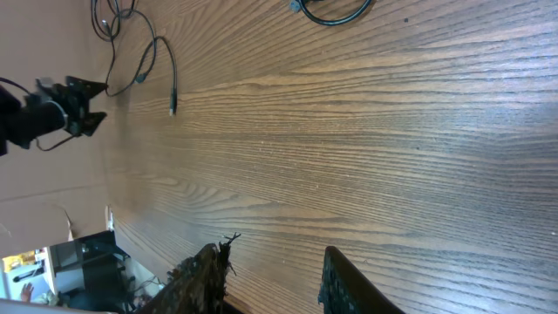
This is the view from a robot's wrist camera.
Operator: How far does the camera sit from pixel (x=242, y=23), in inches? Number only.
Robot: 14.6
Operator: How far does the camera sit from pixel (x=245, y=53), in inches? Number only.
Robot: 14.7
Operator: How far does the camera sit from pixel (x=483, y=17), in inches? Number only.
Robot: 7.9
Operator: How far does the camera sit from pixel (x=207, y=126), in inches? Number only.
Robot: 17.9
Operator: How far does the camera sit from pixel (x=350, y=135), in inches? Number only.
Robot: 11.3
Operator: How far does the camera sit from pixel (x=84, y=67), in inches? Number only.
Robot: 32.4
